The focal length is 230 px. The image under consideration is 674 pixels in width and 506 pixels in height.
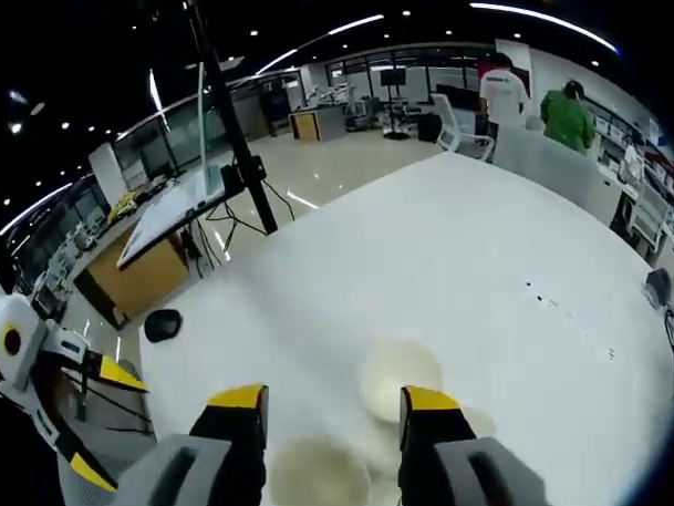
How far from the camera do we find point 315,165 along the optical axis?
10.211 ft

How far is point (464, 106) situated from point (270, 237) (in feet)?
13.948

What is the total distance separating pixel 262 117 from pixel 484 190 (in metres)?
5.936

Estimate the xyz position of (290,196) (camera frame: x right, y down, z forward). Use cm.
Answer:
(-49.4, -61.2, 241.2)

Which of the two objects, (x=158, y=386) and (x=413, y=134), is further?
(x=413, y=134)

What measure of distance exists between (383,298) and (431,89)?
5.287 m

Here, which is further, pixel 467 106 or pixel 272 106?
pixel 272 106

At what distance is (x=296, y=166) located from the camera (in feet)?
10.580

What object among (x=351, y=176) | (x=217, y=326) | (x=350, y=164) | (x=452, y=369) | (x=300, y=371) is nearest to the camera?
(x=452, y=369)

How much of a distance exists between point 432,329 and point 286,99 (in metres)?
5.775

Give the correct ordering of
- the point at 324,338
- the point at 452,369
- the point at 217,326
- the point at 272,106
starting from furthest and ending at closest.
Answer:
the point at 272,106, the point at 217,326, the point at 324,338, the point at 452,369

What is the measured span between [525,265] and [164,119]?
607.8cm

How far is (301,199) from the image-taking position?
2289mm

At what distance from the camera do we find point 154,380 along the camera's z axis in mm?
257

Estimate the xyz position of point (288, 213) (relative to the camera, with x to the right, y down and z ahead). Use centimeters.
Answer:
(-45.9, -38.3, 215.3)

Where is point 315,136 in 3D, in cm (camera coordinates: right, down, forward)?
(-39.8, -230.3, 415.9)

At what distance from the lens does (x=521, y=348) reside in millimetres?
221

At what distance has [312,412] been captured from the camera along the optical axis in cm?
21.7

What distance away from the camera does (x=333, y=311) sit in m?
0.327

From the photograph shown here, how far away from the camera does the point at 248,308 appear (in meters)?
0.356

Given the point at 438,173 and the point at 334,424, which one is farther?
the point at 438,173

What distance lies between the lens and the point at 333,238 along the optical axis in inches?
18.33

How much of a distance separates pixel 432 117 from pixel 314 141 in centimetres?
235.2
